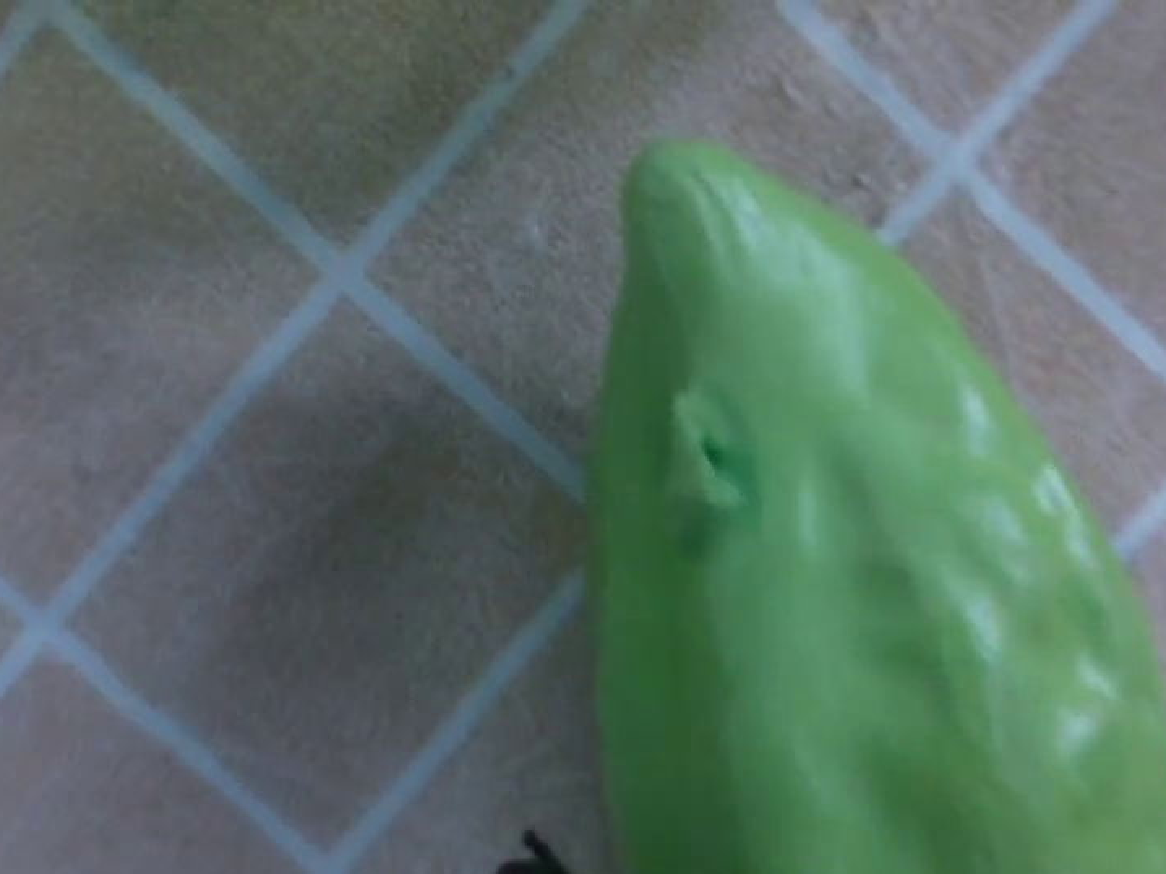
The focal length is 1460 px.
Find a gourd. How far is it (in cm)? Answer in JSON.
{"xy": [852, 728], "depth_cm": 10.7}
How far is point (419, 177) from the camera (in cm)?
14.7
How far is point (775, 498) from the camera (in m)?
0.107
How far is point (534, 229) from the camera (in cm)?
14.8
